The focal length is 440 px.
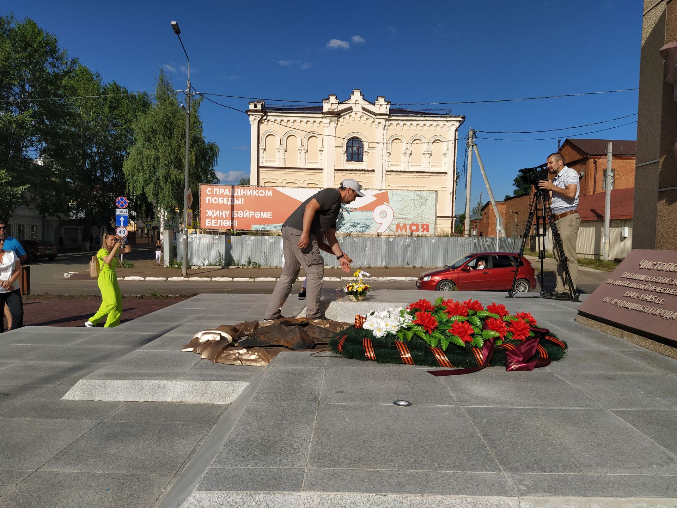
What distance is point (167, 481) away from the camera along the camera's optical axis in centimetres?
256

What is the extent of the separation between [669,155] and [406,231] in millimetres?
20464

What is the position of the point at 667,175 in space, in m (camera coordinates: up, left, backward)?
(1.09, -4.59, -6.16)

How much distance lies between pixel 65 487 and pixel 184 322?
4.07 meters

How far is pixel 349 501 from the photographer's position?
1854 millimetres

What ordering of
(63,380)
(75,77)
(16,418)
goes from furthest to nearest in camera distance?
(75,77), (63,380), (16,418)

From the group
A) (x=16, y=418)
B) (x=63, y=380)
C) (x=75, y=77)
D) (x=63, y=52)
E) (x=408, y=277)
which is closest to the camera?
(x=16, y=418)

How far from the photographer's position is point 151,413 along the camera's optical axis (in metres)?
3.51

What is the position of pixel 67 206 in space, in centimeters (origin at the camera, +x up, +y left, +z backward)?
(387, 2210, -3606)

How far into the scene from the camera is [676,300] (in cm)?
422

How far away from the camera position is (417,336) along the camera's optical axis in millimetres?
3918

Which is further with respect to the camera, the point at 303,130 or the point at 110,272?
the point at 303,130

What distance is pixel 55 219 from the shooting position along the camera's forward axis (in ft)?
156

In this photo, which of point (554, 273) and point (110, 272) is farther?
point (554, 273)

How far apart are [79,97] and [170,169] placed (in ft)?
24.7

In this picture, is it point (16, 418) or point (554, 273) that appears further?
point (554, 273)

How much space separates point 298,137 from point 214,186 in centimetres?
1190

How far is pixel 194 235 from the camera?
24.6m

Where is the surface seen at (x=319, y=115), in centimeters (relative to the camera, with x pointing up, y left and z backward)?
(1103, 147, -3519)

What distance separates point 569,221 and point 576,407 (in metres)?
4.80

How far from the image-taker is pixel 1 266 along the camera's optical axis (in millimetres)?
6770

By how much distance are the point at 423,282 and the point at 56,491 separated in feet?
41.1

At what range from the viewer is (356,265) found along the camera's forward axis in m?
25.9
